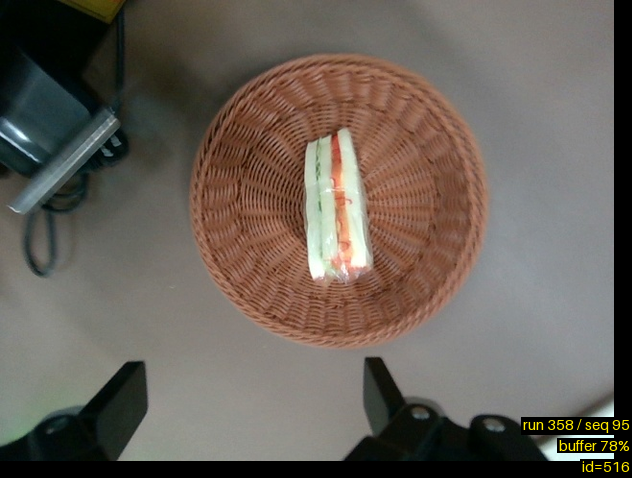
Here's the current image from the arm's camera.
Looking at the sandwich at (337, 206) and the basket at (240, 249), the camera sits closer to the sandwich.
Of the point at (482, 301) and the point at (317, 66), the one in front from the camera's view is the point at (317, 66).
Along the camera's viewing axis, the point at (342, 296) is 433 mm out.
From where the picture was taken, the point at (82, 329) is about 506 mm away.
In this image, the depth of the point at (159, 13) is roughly 392 mm.
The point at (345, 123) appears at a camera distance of 385 mm.
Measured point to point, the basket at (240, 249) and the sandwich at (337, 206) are 152 mm apart.
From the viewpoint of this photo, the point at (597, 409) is 440 mm away.
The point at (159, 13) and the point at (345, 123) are 230 mm apart.
